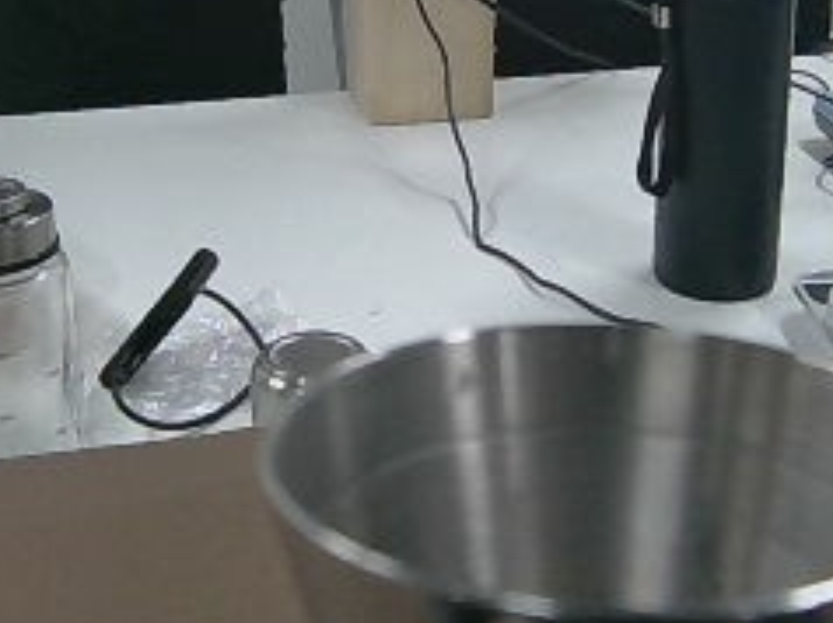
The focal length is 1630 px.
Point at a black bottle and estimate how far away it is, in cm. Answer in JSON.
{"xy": [715, 131], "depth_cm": 87.4}
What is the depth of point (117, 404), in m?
0.752
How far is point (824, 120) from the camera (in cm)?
113.4
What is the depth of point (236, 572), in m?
0.485
